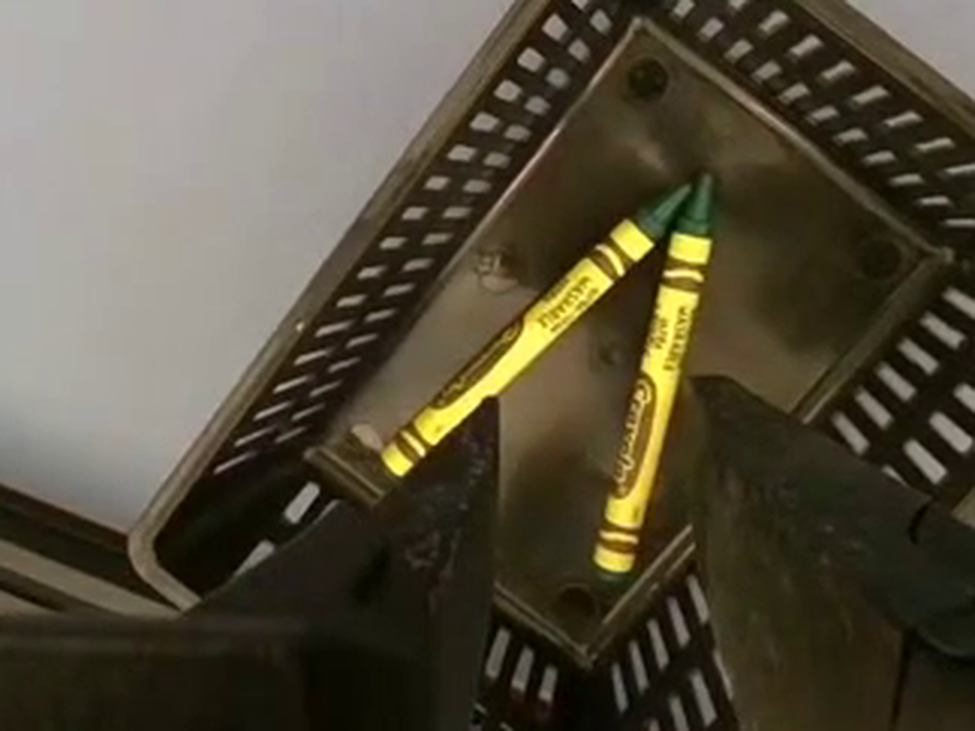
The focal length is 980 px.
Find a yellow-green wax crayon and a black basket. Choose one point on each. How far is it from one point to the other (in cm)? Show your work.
Yellow-green wax crayon: at (633, 236), depth ~ 21.4 cm
Black basket: at (946, 296), depth ~ 20.4 cm
Offset in the image plane ~ 6.6 cm
Depth offset = 21.4 - 20.4 = 1.0 cm
Distance = sqrt(offset in the image plane**2 + depth offset**2) = sqrt(6.6**2 + 1.0**2) = 6.7 cm
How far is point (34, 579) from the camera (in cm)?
24.1
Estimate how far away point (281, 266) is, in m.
0.23
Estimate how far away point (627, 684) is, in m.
0.22
